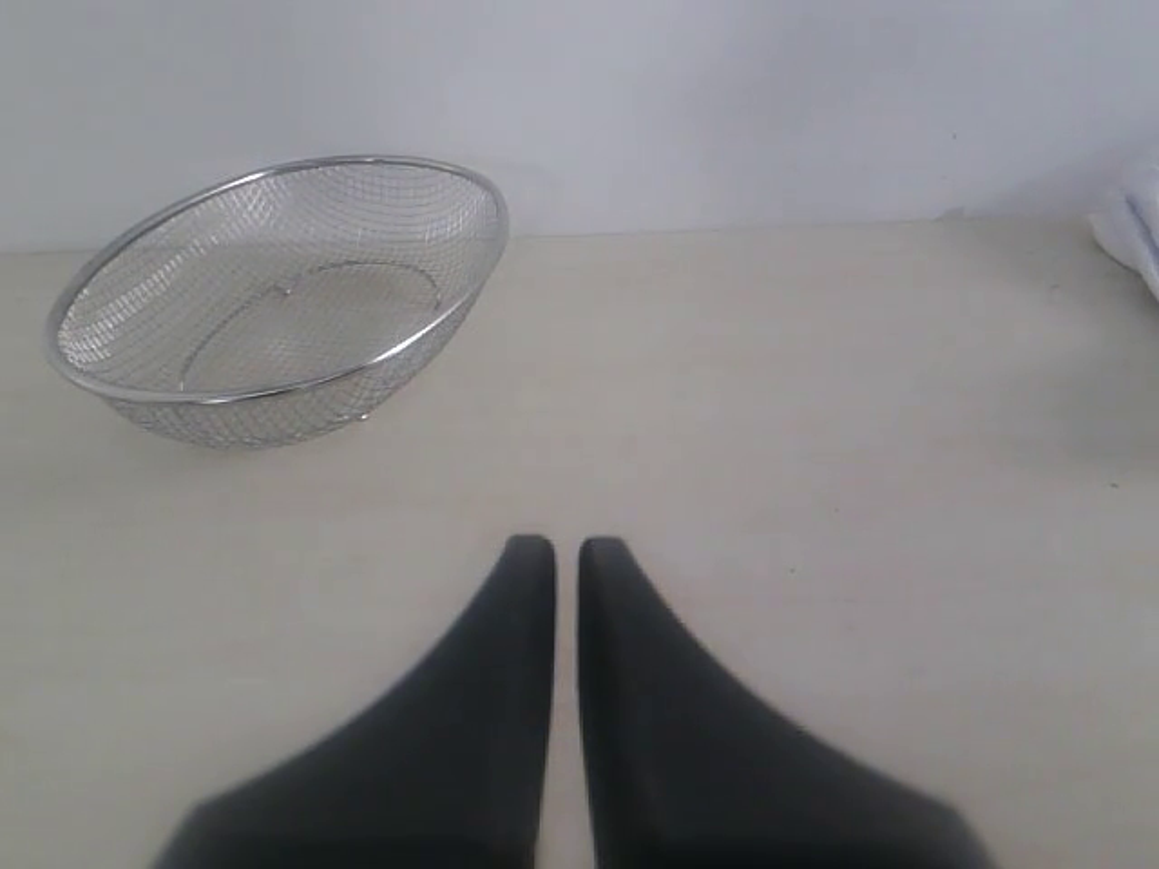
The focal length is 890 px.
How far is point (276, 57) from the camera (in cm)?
58.0
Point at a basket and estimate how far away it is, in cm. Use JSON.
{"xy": [274, 299], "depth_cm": 58.4}
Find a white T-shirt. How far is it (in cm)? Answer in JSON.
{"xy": [1139, 225], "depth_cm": 61.2}
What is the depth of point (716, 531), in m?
0.404
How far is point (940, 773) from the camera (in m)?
0.305
